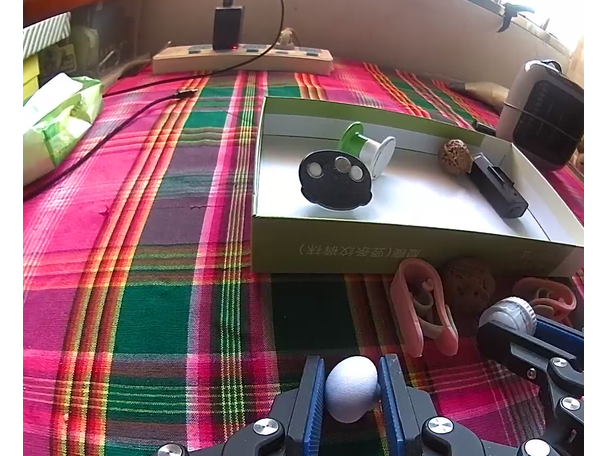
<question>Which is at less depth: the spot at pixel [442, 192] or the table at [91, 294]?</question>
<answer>the table at [91, 294]</answer>
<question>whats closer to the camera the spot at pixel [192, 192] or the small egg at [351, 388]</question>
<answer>the small egg at [351, 388]</answer>
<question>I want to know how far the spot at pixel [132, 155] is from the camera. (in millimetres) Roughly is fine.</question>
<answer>223 mm</answer>
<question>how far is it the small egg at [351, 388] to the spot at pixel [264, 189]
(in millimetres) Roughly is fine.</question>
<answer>136 mm</answer>
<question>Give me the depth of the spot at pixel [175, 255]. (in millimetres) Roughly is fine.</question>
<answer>158 mm</answer>
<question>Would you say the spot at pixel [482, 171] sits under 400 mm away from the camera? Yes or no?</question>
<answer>yes</answer>
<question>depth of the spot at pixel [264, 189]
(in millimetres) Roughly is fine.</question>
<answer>200 mm</answer>
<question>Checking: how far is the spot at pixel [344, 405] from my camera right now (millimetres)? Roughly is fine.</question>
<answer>96 mm</answer>
